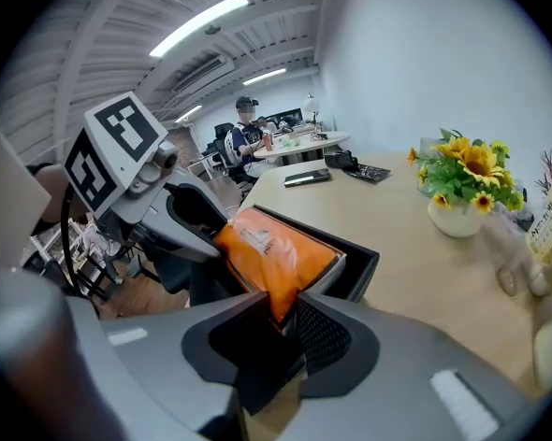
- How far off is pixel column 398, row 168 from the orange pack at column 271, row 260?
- 561 mm
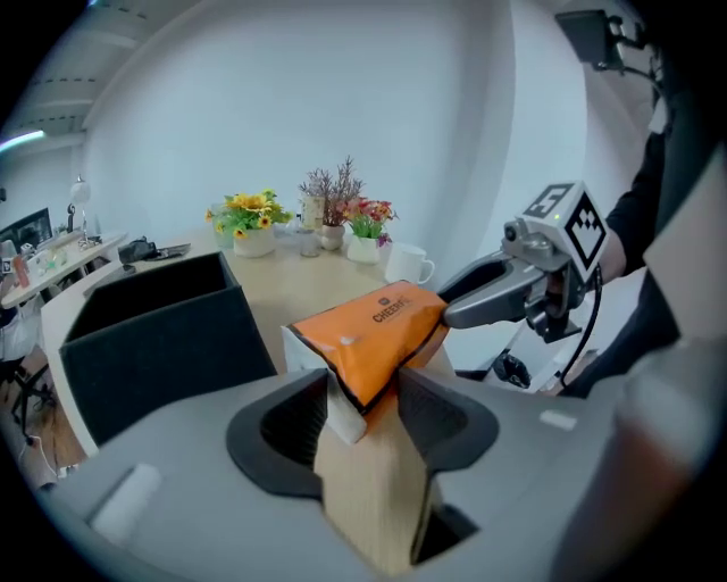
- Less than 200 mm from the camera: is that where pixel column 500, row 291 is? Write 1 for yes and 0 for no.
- 1
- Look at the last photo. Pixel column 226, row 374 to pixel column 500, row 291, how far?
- 255 mm
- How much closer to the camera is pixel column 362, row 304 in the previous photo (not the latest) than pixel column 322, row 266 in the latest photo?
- 298 mm
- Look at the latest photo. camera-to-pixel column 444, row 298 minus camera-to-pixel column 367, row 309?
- 68 mm
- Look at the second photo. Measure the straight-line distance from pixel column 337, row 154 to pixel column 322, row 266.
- 666 mm
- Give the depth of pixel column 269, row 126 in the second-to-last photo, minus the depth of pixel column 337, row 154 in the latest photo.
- 2349 mm
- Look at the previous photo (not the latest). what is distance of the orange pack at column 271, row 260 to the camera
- 124 mm
